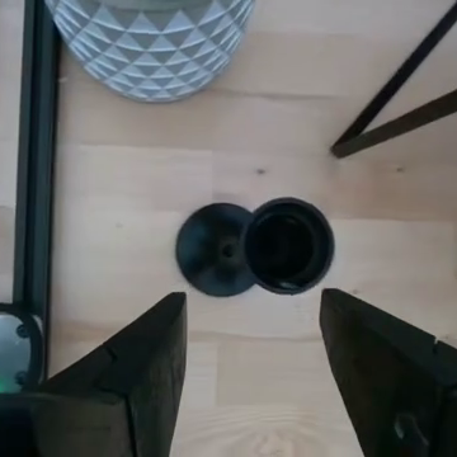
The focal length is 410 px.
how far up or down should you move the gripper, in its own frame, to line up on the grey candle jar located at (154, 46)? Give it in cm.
up by 7.3
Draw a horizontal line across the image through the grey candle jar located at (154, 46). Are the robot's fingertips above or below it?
below
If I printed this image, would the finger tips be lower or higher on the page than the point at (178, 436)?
higher
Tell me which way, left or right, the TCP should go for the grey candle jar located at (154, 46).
left
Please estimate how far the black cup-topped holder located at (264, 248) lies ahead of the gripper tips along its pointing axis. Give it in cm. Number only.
4.2
